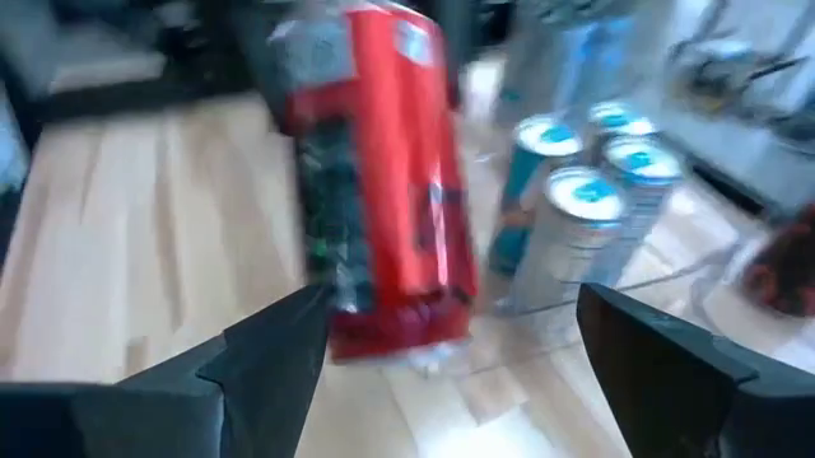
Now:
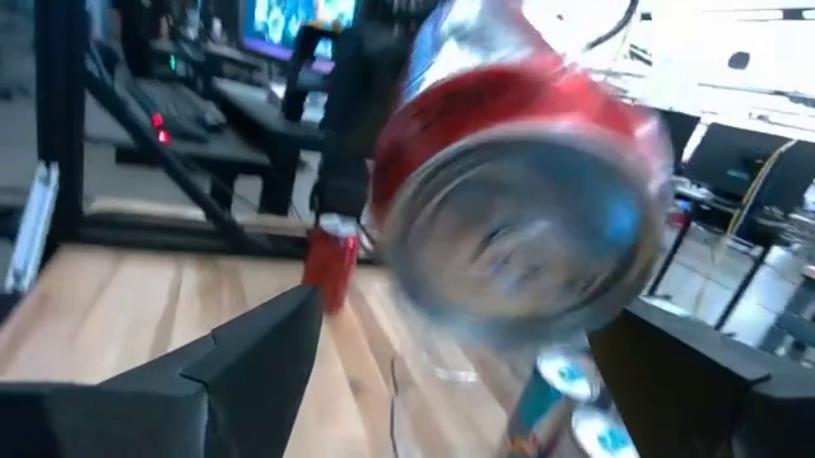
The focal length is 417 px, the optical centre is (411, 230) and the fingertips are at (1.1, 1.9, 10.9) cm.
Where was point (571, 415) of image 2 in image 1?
[549, 177]
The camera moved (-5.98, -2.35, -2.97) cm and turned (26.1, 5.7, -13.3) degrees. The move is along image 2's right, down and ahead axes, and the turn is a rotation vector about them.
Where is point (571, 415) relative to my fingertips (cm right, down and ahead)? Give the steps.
Match in image 1: (549, 177)
Lens distortion: small
Corrected for the turn = (549, 177) rotated by (-26.1, -5.7, 13.3) degrees = (497, 400)
Disparity in x = 497 - 571 = -74 px
Pixels from centre = 497 - 411 = 86 px
Depth = (focal length * move right - pixels from centre * move ahead) / disparity = (417 * (-5.98) - 86 * (-2.97)) / (-74) = (-2493.66 - (-255.42)) / (-74) = -2238.24 / (-74) = 30.2 cm
Right of the camera: about 11.7 cm
Down from the camera: about 13.6 cm
Offset = (right, down, depth) - fingertips = (11.7, 13.6, 30.2) - (1.1, 1.9, 10.9) = (10.6, 11.7, 19.3) cm
Between the fingers? no
